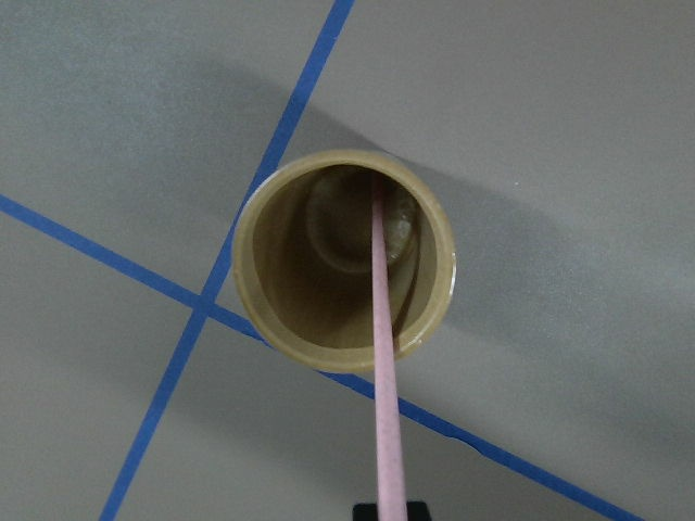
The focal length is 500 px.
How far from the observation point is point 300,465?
34.1cm

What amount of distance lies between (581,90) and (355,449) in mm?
261

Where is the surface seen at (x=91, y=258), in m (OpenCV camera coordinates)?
(-0.163, 0.000, 0.319)

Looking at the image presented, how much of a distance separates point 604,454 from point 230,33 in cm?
34.7

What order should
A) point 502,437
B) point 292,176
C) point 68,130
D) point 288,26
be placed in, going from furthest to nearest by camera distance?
1. point 502,437
2. point 68,130
3. point 288,26
4. point 292,176

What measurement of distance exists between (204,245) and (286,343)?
0.471 feet

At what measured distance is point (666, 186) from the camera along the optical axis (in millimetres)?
287

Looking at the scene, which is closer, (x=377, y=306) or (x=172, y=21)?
(x=377, y=306)

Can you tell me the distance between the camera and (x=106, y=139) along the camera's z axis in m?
0.302

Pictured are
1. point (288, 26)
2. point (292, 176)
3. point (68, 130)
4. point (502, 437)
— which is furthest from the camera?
point (502, 437)

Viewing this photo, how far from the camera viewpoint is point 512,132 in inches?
11.28

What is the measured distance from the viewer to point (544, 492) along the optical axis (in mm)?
332

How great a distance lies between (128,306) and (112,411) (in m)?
0.077

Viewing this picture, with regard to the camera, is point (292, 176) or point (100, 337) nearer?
point (292, 176)

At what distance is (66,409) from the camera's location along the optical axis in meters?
0.343

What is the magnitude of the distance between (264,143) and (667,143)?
23.0 cm

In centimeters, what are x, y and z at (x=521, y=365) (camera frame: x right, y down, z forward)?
(10.9, 6.7, 31.6)

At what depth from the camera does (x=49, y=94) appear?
0.299 metres

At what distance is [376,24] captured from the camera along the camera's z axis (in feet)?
0.917

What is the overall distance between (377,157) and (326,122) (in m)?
0.131

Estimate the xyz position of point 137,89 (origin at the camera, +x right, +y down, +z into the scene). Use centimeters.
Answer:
(-12.4, -10.0, 29.5)

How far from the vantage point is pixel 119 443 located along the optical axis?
346 millimetres
